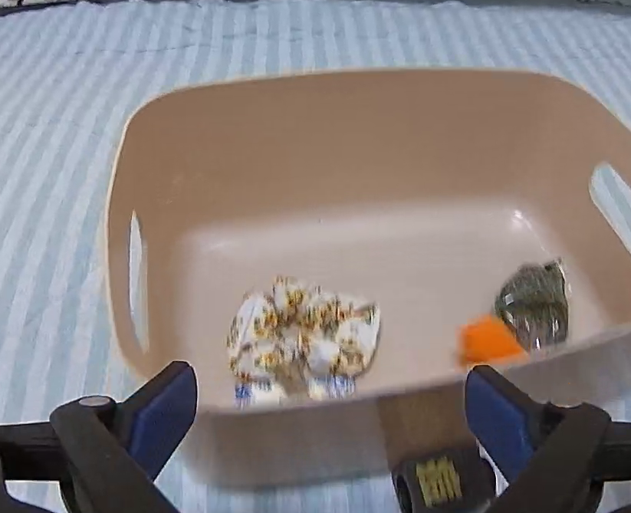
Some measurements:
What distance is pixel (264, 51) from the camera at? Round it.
22 inches.

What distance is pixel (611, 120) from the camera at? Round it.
13 inches.

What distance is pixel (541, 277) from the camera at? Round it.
14 inches.

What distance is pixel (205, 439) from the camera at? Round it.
8 inches.

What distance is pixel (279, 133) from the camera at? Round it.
14 inches.

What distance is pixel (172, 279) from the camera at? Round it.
14 inches.

